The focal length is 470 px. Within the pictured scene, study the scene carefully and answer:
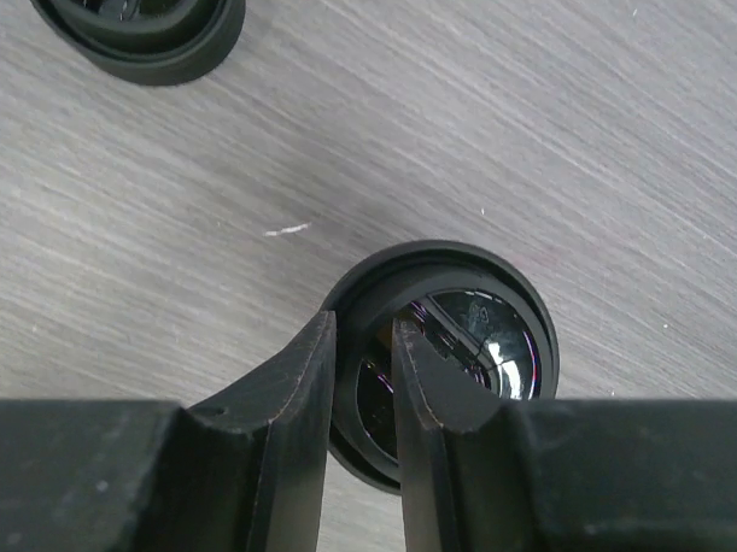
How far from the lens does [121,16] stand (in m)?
0.189

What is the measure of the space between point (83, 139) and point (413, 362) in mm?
212

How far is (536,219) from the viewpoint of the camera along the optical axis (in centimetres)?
28.4

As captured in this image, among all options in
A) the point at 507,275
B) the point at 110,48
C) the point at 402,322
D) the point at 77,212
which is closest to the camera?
the point at 402,322

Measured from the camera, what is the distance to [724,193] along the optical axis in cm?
31.0

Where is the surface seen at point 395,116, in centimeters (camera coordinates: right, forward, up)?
(1.5, 25.8, 8.8)

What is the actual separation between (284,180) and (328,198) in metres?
0.025

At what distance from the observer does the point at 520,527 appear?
0.117 ft

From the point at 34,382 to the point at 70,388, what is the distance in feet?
0.055

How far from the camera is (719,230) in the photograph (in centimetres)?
31.3

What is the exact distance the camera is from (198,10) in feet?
0.640

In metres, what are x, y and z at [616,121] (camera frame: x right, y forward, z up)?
(0.153, 0.287, 0.095)

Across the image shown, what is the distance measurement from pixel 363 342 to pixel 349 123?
0.487 feet

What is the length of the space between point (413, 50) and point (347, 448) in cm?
20.8

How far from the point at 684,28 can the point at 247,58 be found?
26.7 cm

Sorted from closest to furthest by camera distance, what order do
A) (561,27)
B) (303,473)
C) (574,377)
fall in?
(303,473), (561,27), (574,377)

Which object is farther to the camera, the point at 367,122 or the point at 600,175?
the point at 600,175

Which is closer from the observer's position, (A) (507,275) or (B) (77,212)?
(A) (507,275)

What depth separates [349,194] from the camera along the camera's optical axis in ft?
0.847

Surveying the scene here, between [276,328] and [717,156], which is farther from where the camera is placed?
[717,156]

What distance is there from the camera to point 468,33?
262 mm

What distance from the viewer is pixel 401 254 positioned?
6.08 inches

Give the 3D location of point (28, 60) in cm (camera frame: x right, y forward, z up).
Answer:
(-16.0, 21.9, 10.1)
